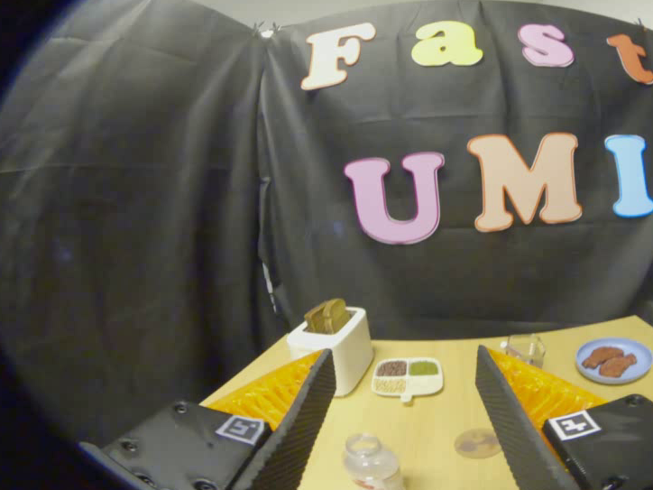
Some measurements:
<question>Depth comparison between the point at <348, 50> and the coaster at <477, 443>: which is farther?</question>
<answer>point at <348, 50></answer>
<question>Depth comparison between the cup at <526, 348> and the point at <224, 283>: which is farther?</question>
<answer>point at <224, 283></answer>
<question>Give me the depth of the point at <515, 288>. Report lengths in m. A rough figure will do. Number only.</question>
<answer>0.75</answer>
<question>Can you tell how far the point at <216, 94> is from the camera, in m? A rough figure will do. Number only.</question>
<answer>0.85</answer>
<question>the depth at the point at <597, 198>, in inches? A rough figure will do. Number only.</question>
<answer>24</answer>
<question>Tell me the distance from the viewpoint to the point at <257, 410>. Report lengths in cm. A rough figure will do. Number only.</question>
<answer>9</answer>
